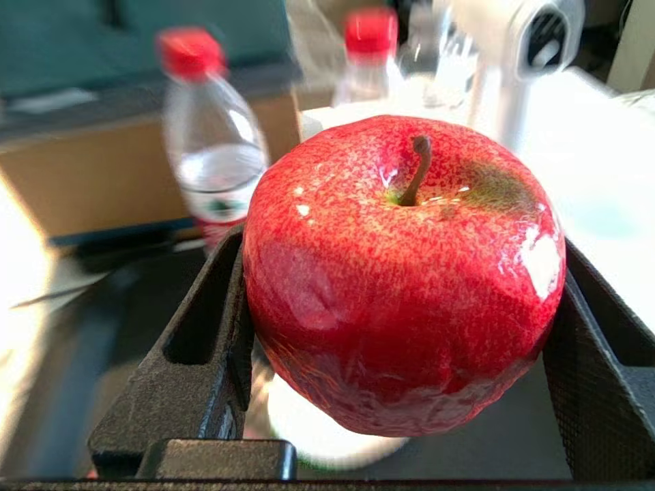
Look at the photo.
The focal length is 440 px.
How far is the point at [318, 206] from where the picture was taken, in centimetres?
around 7.8 centimetres
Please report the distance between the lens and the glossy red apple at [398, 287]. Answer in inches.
around 2.7 inches
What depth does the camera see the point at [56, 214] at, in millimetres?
around 433 millimetres
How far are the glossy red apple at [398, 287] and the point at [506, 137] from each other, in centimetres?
around 39.8 centimetres
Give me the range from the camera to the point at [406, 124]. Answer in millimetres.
around 96 millimetres
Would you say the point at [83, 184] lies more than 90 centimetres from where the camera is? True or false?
false
